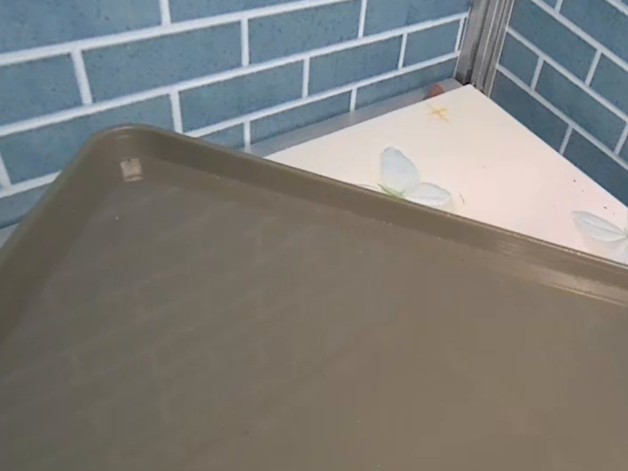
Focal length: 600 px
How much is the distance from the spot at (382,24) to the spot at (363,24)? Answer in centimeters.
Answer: 2.4cm
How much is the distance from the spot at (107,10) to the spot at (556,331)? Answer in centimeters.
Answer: 38.1cm
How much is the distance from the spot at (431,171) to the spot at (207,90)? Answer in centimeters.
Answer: 18.3cm
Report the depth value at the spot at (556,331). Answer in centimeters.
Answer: 16.6cm
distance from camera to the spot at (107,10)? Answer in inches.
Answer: 18.3in
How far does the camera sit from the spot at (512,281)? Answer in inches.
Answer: 7.1in
